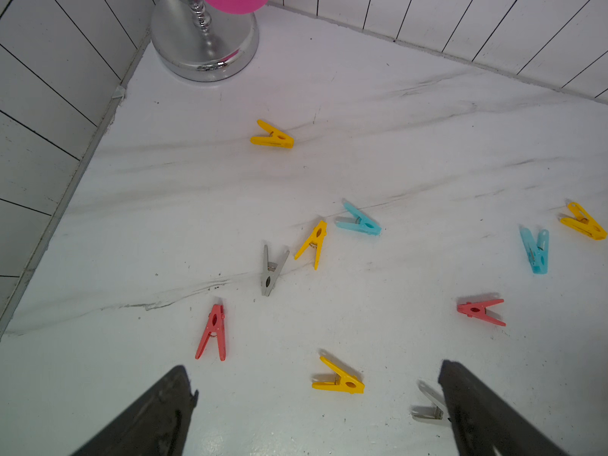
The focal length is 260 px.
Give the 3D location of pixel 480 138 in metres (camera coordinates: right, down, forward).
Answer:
(0.255, -0.121, 0.366)

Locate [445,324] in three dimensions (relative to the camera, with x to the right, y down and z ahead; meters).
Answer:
(0.170, 0.109, 0.305)

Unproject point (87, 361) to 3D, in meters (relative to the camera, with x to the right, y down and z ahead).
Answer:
(-0.234, 0.135, 0.278)

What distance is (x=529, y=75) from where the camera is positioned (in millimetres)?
406

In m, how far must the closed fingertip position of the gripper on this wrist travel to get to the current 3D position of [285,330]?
0.21

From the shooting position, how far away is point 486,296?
316 millimetres

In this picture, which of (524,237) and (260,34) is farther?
(260,34)

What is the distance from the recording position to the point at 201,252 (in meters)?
0.31

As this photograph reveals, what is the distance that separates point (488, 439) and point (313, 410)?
0.25m

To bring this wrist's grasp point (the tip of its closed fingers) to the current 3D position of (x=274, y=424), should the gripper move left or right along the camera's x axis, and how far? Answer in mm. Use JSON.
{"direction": "left", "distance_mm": 33}

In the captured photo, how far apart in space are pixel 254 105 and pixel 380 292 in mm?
289

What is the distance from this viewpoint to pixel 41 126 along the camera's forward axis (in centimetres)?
31.4

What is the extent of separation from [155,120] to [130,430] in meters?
0.37

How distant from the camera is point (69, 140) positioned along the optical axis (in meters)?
0.35

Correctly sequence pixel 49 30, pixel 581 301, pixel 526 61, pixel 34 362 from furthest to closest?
pixel 526 61 > pixel 581 301 > pixel 49 30 > pixel 34 362

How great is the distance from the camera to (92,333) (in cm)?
28.4

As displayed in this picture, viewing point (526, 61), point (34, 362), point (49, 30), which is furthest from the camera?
point (526, 61)

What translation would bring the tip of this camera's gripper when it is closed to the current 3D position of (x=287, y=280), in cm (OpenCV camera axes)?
(-2.0, 0.8, 21.2)

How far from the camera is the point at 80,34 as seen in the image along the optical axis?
0.33 m

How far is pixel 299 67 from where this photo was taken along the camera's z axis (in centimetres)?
37.7

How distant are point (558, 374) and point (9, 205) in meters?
0.67

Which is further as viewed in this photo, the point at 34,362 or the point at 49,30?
the point at 49,30

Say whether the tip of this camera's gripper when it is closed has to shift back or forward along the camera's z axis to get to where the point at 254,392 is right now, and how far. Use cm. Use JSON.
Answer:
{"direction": "forward", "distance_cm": 18.4}

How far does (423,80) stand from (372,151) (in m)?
0.14

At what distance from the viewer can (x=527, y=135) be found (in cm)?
37.1

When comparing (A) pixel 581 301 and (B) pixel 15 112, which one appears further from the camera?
(A) pixel 581 301

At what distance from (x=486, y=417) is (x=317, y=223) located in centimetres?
26.5
